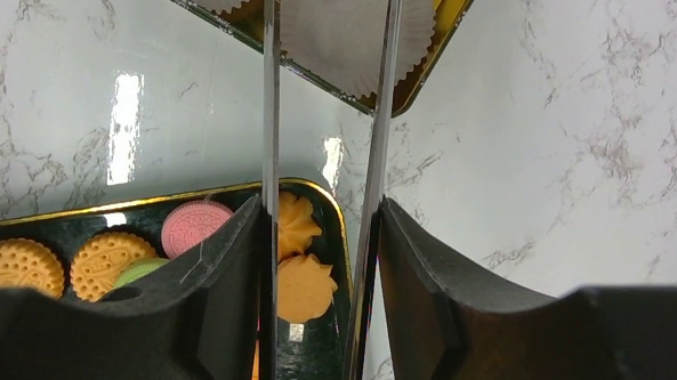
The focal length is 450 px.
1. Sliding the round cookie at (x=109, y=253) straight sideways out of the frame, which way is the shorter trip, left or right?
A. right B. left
B. left
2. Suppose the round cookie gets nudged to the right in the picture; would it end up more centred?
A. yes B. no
A. yes
